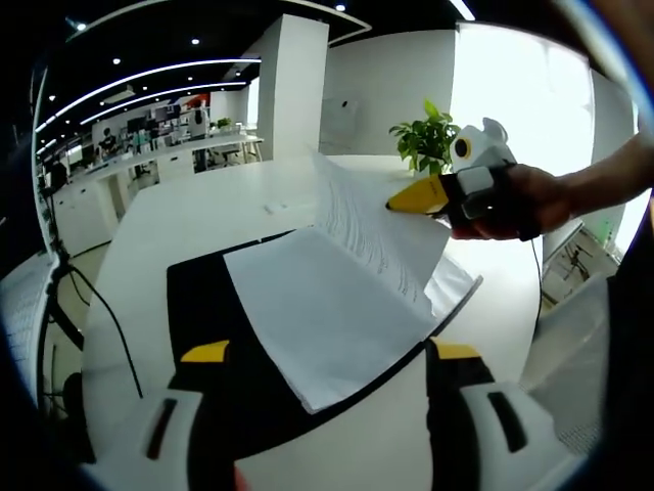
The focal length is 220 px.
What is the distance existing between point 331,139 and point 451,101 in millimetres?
2131

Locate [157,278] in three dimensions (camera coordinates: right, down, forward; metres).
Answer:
(-0.292, 0.057, 0.277)

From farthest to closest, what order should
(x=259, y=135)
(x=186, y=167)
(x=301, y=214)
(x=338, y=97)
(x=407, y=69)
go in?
(x=338, y=97)
(x=259, y=135)
(x=407, y=69)
(x=186, y=167)
(x=301, y=214)

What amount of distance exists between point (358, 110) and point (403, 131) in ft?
8.471

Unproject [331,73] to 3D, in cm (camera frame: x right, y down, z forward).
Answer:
(3.1, -309.2, 297.2)

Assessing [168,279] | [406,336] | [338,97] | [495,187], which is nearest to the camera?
[495,187]

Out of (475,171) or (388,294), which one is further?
(388,294)

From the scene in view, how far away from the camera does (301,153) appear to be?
2908 millimetres

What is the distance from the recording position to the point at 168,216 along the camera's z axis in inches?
18.31

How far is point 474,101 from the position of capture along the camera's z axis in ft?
5.314

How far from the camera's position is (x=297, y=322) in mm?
249

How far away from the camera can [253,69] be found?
448.2 cm

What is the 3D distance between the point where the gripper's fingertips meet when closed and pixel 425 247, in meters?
0.105

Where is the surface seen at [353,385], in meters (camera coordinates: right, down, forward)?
(0.023, 0.142, 0.185)

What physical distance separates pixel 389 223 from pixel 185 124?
4969 millimetres

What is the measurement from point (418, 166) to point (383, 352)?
2.665 ft

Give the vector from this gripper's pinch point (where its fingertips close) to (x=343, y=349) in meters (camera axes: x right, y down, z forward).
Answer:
(0.012, 0.057, 0.105)

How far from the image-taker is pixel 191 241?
0.375 m

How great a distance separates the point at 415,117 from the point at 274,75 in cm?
189.8

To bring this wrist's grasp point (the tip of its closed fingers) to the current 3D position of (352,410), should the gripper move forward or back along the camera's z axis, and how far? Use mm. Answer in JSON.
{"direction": "forward", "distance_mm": 47}

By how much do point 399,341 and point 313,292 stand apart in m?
0.132

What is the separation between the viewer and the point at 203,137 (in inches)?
134.40

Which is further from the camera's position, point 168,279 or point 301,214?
point 301,214

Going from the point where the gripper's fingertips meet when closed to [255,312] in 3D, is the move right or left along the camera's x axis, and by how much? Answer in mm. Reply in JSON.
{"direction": "left", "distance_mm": 98}

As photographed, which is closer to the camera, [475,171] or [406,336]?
[475,171]

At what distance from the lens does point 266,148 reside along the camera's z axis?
8.941 feet

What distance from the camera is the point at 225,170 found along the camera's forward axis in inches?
33.56
